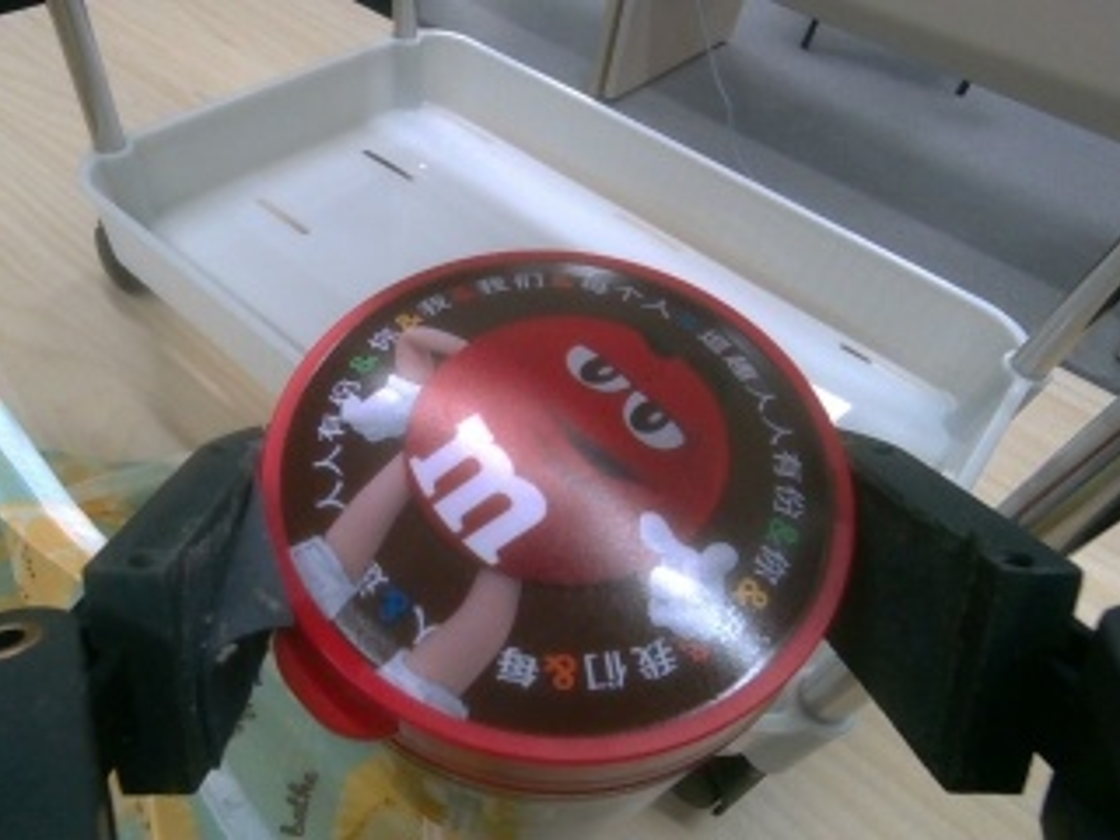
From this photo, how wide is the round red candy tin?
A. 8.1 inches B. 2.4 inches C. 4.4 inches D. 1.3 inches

B.

